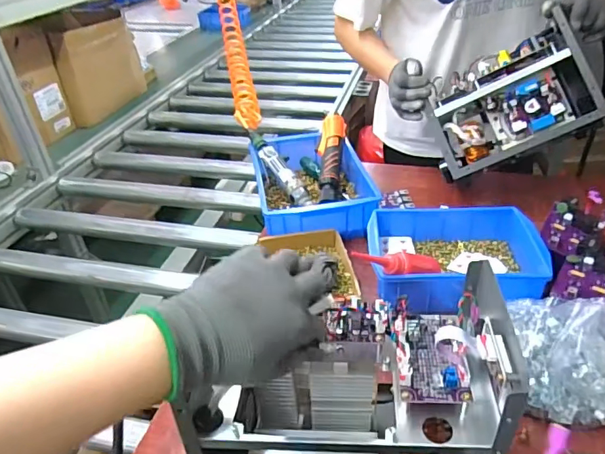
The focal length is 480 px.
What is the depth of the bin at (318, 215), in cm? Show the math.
Edge pixels: (257, 191), (380, 192)
Actual size across the line of sight: about 23.7 cm
Apparent size = sqrt((380 - 257)^2 + (192 - 191)^2) = 123 px
Depth = focal length * actual size / apparent size = 480 * 23.7 / 123 = 92.5 cm
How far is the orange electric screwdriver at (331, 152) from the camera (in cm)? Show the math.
Edge pixels: (332, 113), (328, 202)
Actual size across the line of sight: about 17.9 cm
Apparent size = sqrt((332 - 328)^2 + (202 - 113)^2) = 89 px
Depth = focal length * actual size / apparent size = 480 * 17.9 / 89 = 96.5 cm
